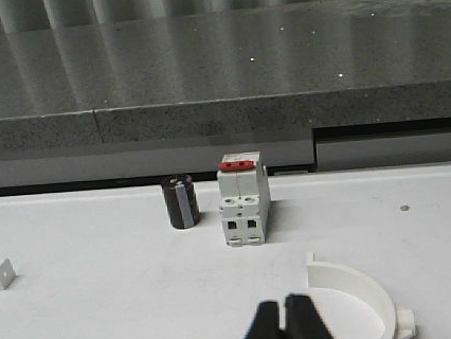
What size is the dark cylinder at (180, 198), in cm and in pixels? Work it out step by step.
True size ≈ 5.0 cm
Opposite edges: (175, 176), (187, 227)
Apparent size = √((187 - 175)² + (227 - 176)²) = 52 px
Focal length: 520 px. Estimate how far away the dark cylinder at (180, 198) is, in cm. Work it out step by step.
Distance from the camera = focal length × true size / apparent size = 520 × 5.0 / 52 = 50.0 cm
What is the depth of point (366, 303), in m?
0.383
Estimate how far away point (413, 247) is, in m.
0.436
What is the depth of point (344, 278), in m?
0.390
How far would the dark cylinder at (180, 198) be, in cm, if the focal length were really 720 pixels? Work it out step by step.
Distance from the camera = focal length × true size / apparent size = 720 × 5.0 / 52 = 69.2 cm
